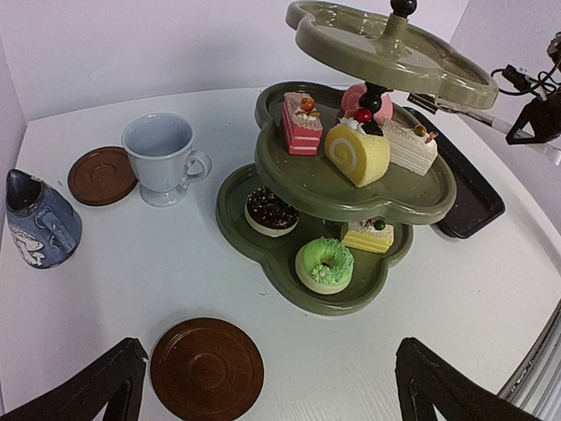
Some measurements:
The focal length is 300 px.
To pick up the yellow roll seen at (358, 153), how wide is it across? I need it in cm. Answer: 6.3
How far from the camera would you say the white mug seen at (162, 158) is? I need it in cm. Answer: 30.2
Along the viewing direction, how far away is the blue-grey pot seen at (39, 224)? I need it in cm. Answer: 24.6
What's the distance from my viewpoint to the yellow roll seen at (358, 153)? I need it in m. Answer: 0.246
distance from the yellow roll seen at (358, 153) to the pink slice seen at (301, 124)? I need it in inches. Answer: 2.2
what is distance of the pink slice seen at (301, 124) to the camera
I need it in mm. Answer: 259
